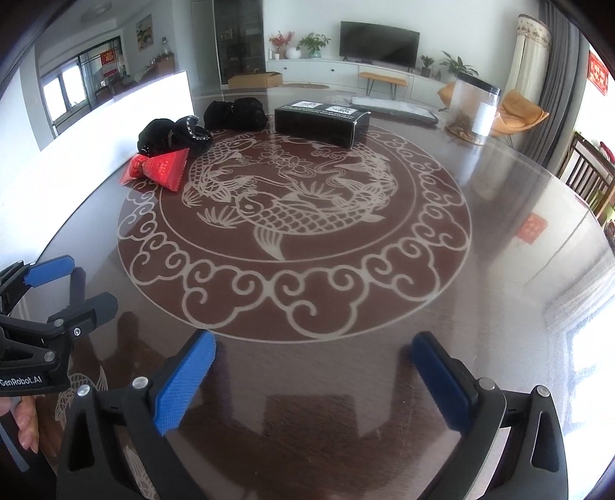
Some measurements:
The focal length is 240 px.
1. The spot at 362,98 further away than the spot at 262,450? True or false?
true
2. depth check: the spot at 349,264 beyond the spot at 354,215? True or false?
false
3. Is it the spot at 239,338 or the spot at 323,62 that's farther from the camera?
the spot at 323,62
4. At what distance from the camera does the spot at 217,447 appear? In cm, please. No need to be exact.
8 centimeters
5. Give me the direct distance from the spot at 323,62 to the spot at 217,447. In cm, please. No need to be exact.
301 centimeters
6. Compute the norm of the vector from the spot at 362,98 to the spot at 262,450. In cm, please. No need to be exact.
50 centimeters
